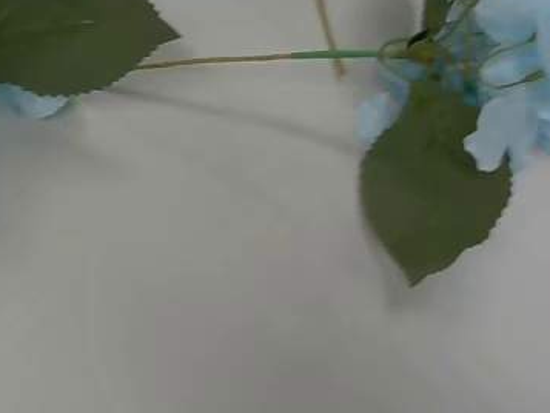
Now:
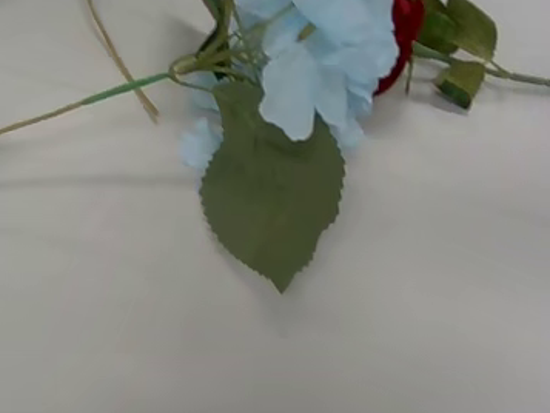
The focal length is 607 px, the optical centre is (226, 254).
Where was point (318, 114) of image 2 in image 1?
[507, 150]
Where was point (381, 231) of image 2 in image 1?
[506, 248]
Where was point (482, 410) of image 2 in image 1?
out of view
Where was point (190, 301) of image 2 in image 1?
[327, 263]
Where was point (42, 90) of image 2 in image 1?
[245, 16]
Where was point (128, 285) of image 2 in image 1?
[279, 234]
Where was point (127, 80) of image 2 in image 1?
[324, 28]
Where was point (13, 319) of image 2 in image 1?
[179, 236]
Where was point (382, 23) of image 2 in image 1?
out of view
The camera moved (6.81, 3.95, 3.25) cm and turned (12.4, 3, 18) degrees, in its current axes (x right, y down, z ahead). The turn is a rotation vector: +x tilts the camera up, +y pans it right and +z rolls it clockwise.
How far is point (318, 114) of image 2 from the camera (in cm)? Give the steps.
In image 1: (507, 150)
Lens distortion: small
Corrected for the turn = (507, 150) rotated by (-12.4, -3, -18) degrees = (439, 208)
Shift in x = 439 - 318 = 121 px
Pixels from centre = 439 - 226 = 213 px
Depth = (focal length * move right - pixels from centre * move ahead) / shift = (607 * 6.81 - 213 * 3.25) / 121 = (4133.67 - 692.25) / 121 = 3441.42 / 121 = 28.4 cm
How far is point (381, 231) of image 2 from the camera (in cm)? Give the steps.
In image 1: (506, 248)
Lens distortion: small
Corrected for the turn = (506, 248) rotated by (-12.4, -3, -18) degrees = (475, 297)
Shift in x = 475 - 381 = 94 px
Pixels from centre = 475 - 226 = 249 px
Depth = (focal length * move right - pixels from centre * move ahead) / shift = (607 * 6.81 - 249 * 3.25) / 94 = (4133.67 - 809.25) / 94 = 3324.42 / 94 = 35.4 cm
